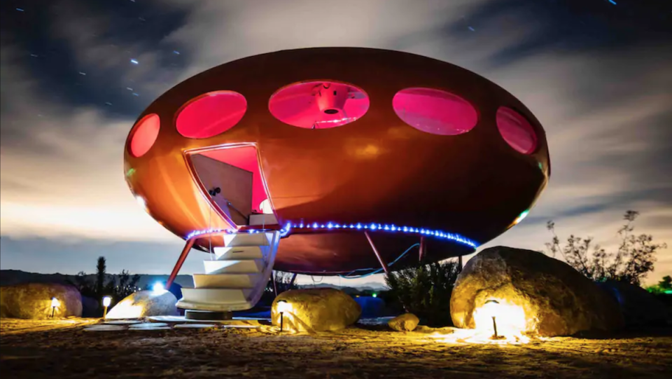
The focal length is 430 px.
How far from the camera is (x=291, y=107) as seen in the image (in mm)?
13289

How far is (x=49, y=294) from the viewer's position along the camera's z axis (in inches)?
400

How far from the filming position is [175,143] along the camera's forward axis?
9.52 meters

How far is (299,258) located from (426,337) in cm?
548

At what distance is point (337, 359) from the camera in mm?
4266

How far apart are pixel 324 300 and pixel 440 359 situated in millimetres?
3441

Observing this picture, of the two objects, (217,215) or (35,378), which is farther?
(217,215)

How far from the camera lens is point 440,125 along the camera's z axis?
39.7 ft

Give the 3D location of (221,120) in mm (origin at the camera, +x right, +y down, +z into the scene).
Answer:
(-3155, -1891, 11836)

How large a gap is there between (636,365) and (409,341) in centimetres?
262

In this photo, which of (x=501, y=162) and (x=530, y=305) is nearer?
(x=530, y=305)

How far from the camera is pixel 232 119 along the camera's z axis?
1166cm

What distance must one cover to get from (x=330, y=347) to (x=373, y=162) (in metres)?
4.28

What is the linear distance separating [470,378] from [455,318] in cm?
404

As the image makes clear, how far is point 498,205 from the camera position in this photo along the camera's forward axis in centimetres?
1030

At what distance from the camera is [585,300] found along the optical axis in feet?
21.6

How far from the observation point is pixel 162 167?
9781 millimetres

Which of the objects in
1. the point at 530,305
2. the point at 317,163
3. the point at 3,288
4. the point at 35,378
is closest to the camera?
the point at 35,378

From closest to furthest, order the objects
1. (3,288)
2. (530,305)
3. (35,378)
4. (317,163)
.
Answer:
(35,378)
(530,305)
(317,163)
(3,288)

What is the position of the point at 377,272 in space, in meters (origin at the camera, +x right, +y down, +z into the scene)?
(1.23, 2.47, 12.72)

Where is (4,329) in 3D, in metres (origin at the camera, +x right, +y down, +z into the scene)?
(-5.40, 2.28, 6.99)

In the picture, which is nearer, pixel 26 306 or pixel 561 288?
pixel 561 288

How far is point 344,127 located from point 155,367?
5925 mm
